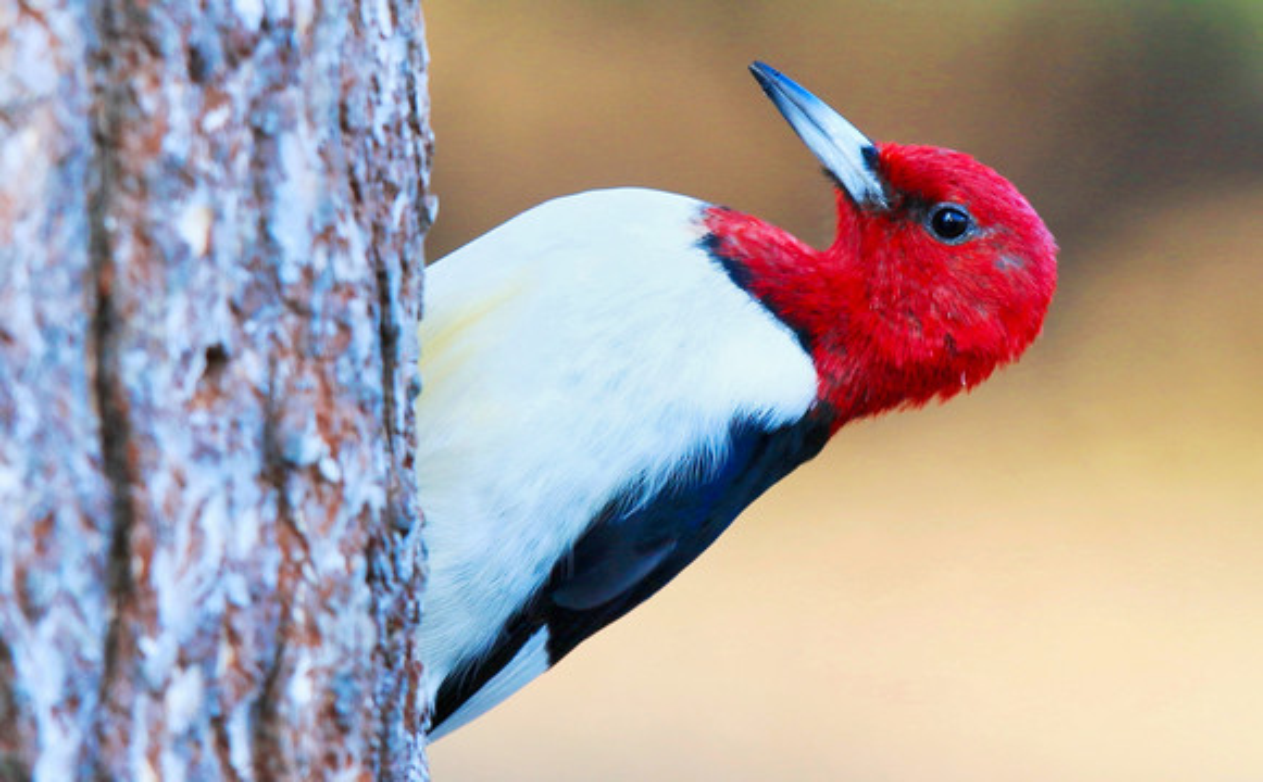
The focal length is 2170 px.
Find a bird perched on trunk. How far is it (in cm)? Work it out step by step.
Position in the image: (679, 376)
Edges: (431, 546), (992, 174)
Size in pixels = sqrt((992 - 431)**2 + (546 - 174)**2) = 673 px
Actual size ~ 10.0 cm
Depth = focal length * actual size / size in pixels = 2170 * 10.0 / 673 = 32.2 cm
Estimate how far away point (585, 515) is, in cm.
32.1
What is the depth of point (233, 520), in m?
0.241
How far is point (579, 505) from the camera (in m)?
0.318
